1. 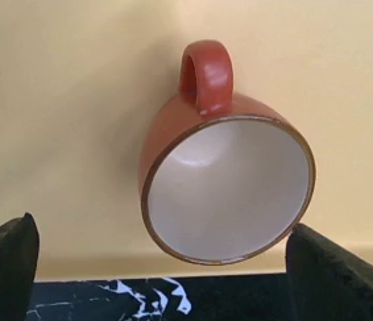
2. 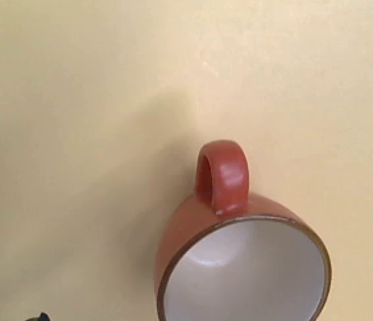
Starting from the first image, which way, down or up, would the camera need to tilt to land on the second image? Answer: up
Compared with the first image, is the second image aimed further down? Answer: no
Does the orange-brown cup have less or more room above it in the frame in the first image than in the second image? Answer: less
